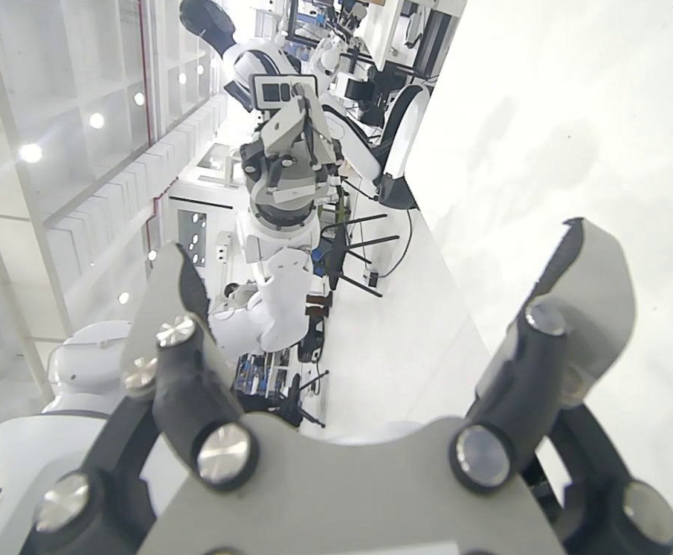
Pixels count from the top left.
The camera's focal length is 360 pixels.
[INFO] closer to camera (the point at (344,347) vs the point at (134,135)): The point at (344,347)
[INFO] the point at (155,100) vs the point at (41,158) nearer: The point at (41,158)
[INFO] nearer to lens (the point at (488,65) / the point at (227,62)): The point at (488,65)
